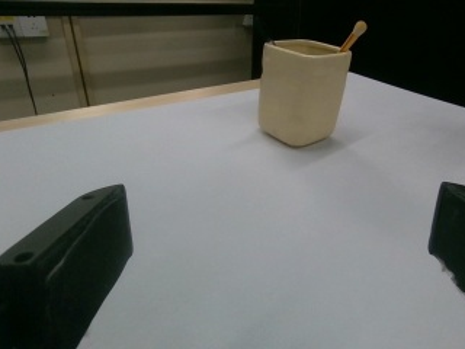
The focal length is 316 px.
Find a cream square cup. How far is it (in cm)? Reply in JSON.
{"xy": [301, 91], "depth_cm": 33.9}
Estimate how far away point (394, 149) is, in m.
0.40
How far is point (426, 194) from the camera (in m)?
0.32
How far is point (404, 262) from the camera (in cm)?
23.8
